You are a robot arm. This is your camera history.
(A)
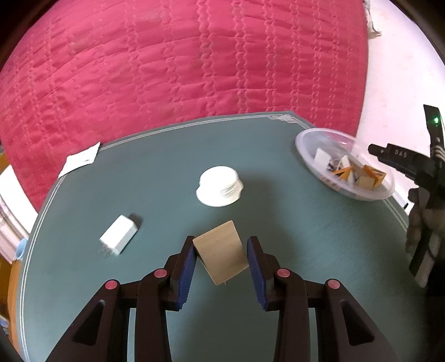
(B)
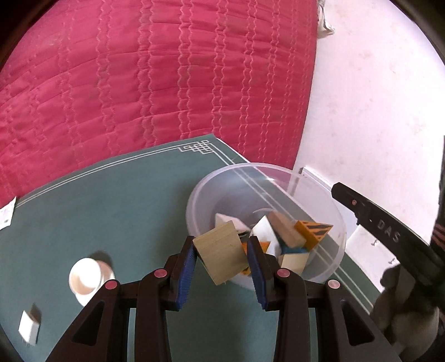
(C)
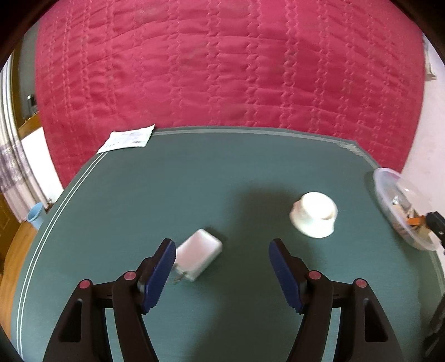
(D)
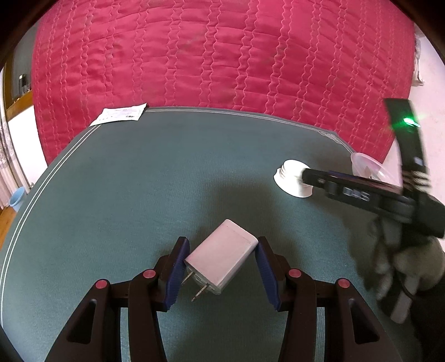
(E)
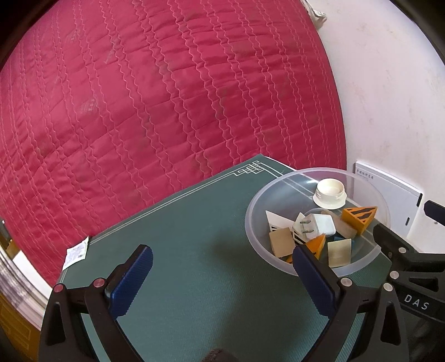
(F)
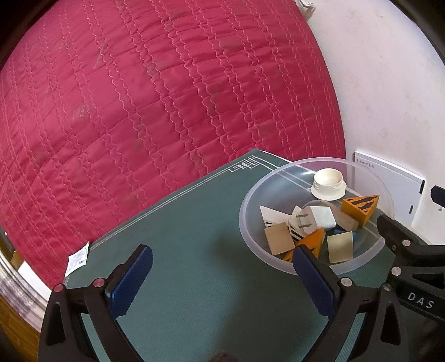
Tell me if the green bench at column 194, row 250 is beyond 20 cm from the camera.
Yep.
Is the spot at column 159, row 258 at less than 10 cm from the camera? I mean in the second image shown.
Nope.
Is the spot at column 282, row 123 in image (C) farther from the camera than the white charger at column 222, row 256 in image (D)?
Yep.
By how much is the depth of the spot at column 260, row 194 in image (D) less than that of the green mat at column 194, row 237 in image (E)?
9.7 cm.
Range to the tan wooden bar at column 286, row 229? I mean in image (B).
~20.3 cm.
